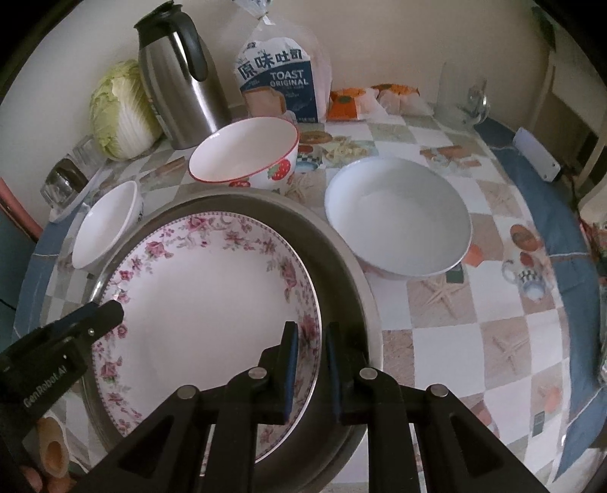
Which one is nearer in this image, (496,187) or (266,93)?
(496,187)

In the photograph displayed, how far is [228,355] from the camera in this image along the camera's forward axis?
0.142m

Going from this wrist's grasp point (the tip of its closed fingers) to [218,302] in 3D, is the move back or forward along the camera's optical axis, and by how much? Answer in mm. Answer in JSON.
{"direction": "forward", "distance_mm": 29}

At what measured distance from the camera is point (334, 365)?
8.6cm

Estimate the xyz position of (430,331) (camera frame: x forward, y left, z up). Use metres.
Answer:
(0.163, -0.098, -0.051)

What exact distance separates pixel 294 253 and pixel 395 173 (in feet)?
0.401

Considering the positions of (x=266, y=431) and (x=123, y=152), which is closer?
(x=266, y=431)

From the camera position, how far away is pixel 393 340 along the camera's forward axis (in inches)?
6.44

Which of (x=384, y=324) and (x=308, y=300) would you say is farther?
(x=384, y=324)

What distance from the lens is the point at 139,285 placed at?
16.0cm

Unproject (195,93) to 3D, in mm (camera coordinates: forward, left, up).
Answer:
(257, 175, 272)

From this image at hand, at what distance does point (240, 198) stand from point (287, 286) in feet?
0.250

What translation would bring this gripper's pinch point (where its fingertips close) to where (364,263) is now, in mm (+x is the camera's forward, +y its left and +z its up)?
(10, -33, 39)

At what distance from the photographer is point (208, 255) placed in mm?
171

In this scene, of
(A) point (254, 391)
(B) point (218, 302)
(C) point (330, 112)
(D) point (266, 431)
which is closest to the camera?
(A) point (254, 391)

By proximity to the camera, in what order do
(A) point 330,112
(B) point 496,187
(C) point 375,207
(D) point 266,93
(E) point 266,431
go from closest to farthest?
(E) point 266,431, (C) point 375,207, (B) point 496,187, (D) point 266,93, (A) point 330,112

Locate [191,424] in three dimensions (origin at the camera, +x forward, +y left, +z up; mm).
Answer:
(53, 36, -49)

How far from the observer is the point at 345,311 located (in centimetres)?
12.2

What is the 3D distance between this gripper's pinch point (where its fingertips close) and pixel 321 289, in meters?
0.025

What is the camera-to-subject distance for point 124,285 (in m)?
0.151

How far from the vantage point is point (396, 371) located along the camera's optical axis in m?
0.152

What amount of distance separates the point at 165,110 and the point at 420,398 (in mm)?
447

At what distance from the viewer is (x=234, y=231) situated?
0.534ft

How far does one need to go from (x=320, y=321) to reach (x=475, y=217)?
0.721 ft

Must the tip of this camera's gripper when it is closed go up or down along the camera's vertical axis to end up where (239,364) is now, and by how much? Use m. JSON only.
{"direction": "down", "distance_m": 0.027}

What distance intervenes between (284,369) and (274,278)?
0.248 ft

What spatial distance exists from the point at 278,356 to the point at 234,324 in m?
0.067
